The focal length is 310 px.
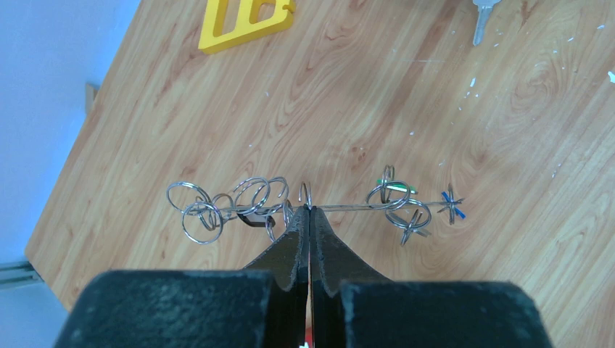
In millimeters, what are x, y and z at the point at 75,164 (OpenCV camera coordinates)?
(-382, -21, 499)

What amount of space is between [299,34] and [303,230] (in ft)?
1.028

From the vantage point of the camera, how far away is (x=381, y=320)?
0.103ft

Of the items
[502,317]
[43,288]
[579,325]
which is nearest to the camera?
[502,317]

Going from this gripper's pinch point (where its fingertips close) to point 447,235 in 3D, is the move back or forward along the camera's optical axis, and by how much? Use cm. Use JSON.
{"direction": "forward", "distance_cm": 13.2}

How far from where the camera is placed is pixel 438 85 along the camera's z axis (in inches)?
11.75

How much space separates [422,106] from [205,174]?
26.7cm

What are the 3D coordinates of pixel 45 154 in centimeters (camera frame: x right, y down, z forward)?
(-42.9, -3.7, 49.6)

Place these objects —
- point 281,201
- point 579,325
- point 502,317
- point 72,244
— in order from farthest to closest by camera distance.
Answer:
1. point 72,244
2. point 281,201
3. point 579,325
4. point 502,317

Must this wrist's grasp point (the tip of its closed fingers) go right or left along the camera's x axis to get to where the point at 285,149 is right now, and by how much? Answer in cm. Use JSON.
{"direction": "left", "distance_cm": 3.0}

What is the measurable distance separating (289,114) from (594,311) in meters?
0.322

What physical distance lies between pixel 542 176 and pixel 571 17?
0.138m

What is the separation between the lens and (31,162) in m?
0.486

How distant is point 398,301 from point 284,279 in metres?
0.041

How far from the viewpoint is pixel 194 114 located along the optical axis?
41.4cm

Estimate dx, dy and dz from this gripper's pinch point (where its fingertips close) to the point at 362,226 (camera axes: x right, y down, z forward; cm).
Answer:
(5.1, 3.2, 16.3)

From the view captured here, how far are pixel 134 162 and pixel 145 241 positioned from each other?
11.4 cm

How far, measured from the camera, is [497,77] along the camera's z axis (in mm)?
280

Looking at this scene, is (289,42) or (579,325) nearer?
(579,325)

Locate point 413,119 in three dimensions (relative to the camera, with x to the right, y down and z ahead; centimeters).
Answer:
(9.7, -5.5, 30.4)

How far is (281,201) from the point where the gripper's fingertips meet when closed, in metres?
0.202

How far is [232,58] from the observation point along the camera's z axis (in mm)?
399

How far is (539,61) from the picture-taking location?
268 mm

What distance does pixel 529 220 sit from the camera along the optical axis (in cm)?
25.9

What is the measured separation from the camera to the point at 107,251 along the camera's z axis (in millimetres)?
449

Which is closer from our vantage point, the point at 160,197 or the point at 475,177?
the point at 475,177

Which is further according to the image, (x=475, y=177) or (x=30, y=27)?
(x=30, y=27)
